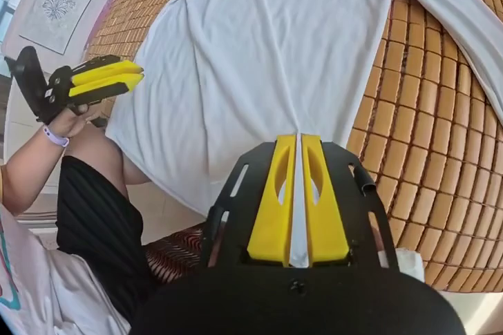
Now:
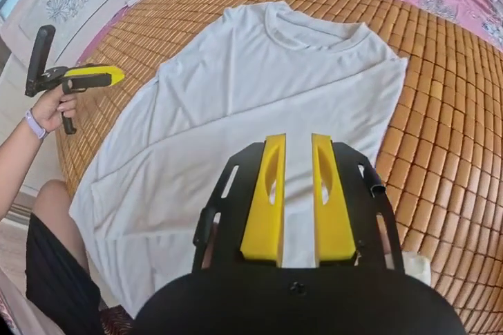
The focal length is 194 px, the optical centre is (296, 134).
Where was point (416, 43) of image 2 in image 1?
out of view
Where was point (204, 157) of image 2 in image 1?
[241, 7]
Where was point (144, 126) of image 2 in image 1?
[178, 19]
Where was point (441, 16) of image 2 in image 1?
out of view
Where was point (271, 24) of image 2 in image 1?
out of view
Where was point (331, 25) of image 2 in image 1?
out of view
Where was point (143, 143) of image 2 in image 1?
[180, 29]
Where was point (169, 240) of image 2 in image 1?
[218, 76]
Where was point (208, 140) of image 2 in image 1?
out of view
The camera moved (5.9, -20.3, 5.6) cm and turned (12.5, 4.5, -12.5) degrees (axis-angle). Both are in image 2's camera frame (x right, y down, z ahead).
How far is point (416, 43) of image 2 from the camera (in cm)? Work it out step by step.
In image 1: out of view, so can't triangulate
Depth by eye ≈ 31.6 cm
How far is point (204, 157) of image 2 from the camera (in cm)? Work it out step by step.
In image 1: (241, 7)
Lens distortion: too large to triangulate
Depth by eye ≈ 26.4 cm
